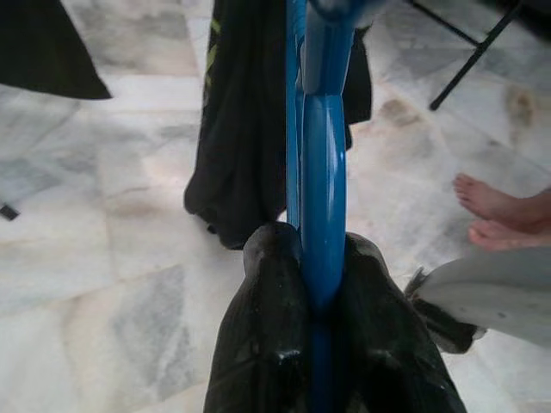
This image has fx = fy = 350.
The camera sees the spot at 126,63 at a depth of 0.95 m.
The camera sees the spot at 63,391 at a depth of 0.66 m.
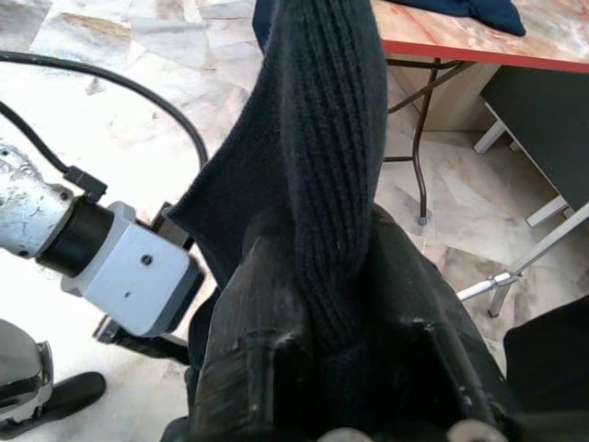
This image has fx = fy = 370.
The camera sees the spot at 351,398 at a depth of 0.06 m.
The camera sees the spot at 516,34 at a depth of 0.65 m.
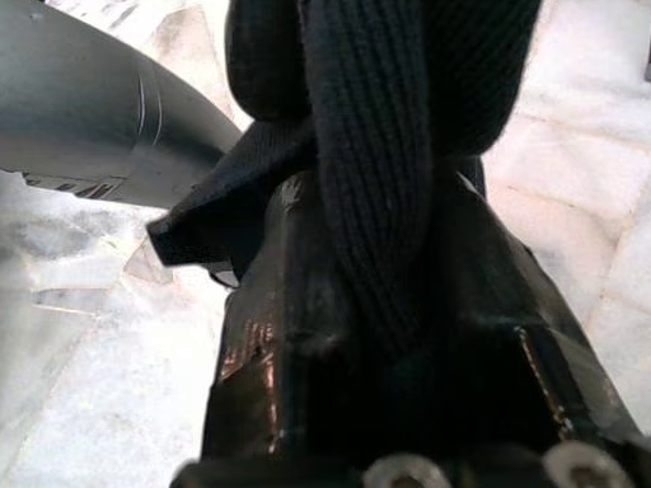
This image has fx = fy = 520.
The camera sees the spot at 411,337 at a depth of 0.06 m.
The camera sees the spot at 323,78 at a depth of 0.06 m.
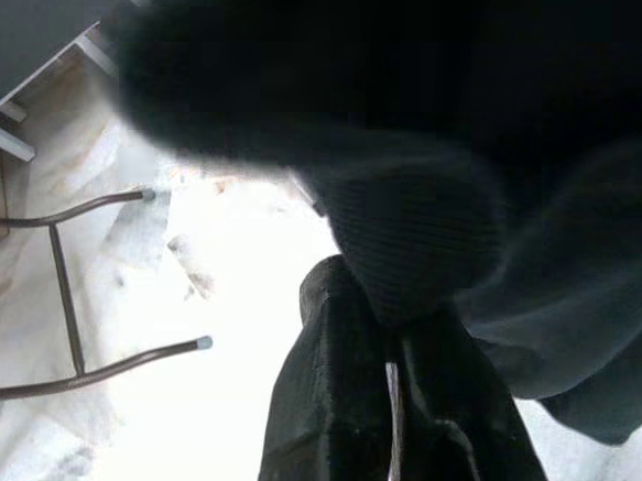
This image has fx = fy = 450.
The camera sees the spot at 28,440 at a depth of 1.00 m.
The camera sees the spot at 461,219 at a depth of 0.06 m.
